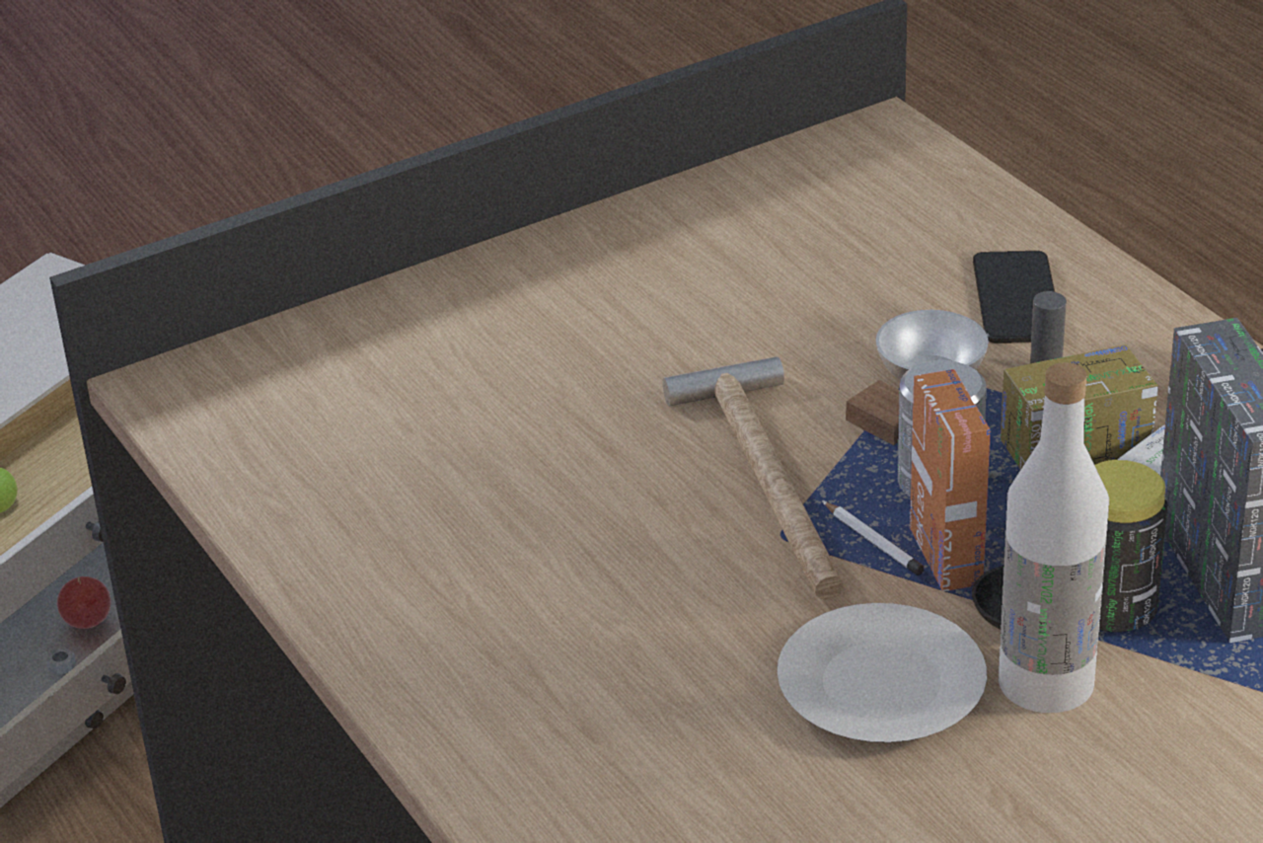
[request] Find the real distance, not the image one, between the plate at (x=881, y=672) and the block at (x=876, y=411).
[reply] 1.1 ft
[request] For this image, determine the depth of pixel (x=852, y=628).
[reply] 7.2 ft
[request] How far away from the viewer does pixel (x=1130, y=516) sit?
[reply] 6.9 ft
